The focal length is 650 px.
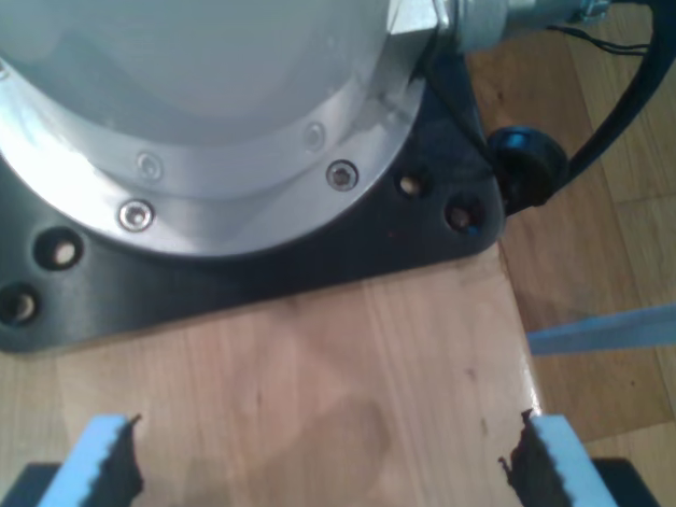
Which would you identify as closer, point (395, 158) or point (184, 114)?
point (184, 114)

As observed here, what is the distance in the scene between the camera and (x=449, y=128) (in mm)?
193

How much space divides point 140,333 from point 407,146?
0.088 metres

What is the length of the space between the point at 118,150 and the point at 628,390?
0.993 metres

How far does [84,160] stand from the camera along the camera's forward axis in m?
0.129

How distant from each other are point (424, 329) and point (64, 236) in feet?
0.326

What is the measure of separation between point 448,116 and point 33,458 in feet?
0.477

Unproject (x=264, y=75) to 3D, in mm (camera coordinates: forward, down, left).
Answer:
(86, -23, 10)

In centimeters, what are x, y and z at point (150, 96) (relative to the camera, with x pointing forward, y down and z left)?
(8.8, -2.1, 2.5)

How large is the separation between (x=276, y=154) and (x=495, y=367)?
0.342ft

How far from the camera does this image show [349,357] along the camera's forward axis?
7.28 inches

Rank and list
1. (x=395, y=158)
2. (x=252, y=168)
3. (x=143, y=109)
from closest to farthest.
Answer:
1. (x=143, y=109)
2. (x=252, y=168)
3. (x=395, y=158)

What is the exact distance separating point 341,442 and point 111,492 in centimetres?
8.0

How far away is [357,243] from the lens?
0.170 metres

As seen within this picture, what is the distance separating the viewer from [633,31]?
1.114m

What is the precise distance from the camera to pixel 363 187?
170mm

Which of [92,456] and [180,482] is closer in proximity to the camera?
[92,456]

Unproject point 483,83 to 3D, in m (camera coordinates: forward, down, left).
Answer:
(1.058, -0.272, -0.234)

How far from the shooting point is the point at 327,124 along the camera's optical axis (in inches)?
4.46

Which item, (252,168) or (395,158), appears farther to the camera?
(395,158)

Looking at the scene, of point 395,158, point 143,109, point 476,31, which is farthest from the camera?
point 395,158

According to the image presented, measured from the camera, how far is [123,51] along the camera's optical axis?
77 mm

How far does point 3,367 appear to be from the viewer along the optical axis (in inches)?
6.86
